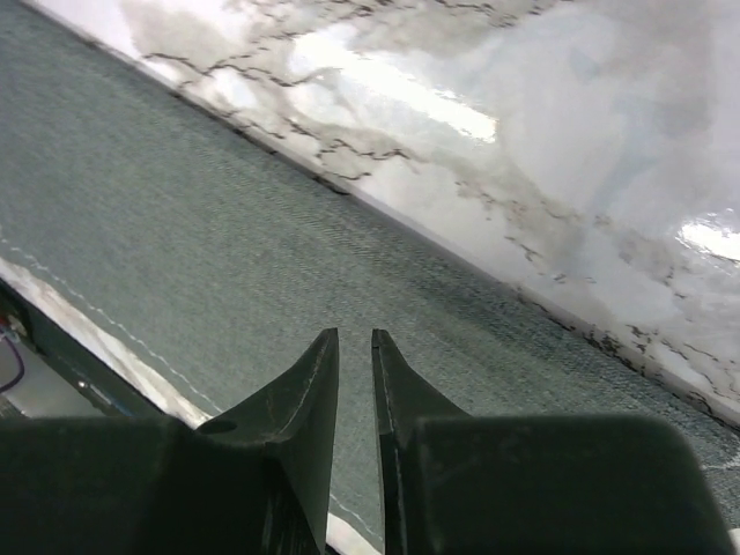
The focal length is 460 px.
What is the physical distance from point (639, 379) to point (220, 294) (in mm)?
202

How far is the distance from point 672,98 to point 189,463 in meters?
0.12

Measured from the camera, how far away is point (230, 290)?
243 mm

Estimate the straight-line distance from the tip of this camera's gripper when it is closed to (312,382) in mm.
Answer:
51

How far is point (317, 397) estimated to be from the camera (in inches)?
3.67

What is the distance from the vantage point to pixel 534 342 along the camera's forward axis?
0.16 m

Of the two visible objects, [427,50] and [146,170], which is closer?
[427,50]

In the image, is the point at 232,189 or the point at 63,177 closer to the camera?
the point at 232,189

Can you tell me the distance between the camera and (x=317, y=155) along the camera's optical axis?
0.543 ft

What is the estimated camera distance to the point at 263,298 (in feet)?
0.76

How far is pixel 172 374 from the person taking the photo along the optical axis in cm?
34.6

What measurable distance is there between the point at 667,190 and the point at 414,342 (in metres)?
0.11

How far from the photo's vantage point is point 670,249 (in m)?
0.12

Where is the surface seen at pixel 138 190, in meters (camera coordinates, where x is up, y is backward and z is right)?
(0.048, -0.239, -0.125)

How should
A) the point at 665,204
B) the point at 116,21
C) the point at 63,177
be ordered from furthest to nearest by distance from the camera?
the point at 63,177 → the point at 116,21 → the point at 665,204

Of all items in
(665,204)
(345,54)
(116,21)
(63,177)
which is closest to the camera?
(665,204)

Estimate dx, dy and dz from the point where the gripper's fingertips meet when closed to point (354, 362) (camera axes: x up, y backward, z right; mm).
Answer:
(-20, -70, -3)

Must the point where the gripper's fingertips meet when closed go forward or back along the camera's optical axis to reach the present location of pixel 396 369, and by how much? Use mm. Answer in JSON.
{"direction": "back", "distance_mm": 43}

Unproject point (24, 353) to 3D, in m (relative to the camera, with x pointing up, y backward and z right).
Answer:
(-0.099, -0.608, -0.472)

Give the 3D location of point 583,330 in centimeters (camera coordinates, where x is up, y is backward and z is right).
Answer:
(-1.6, -14.6, 6.8)

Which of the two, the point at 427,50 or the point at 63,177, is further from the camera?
the point at 63,177

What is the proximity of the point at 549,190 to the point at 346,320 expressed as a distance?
0.356 ft

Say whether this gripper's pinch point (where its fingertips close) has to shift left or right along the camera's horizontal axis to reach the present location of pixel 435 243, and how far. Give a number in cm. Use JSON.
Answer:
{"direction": "right", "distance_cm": 2.8}

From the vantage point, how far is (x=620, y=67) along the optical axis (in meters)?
0.10

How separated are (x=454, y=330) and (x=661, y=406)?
72mm

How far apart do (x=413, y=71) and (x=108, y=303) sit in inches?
12.32

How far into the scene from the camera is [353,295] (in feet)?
0.64
